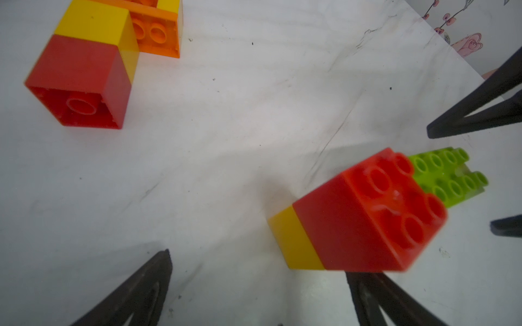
how far is the yellow brick seen at (96, 22) off the gripper centerline, left or right?
Answer:
It's 10.5 cm left.
how much sideways and how much vertical for the gripper to target the red lego brick seen at (370, 219)
Answer:
About 3.5 cm right and 4.6 cm up.
How much farther forward along the gripper's pointing direction is the yellow brick seen at (96, 22) than the fingertips?
Answer:
Still 8.1 cm.
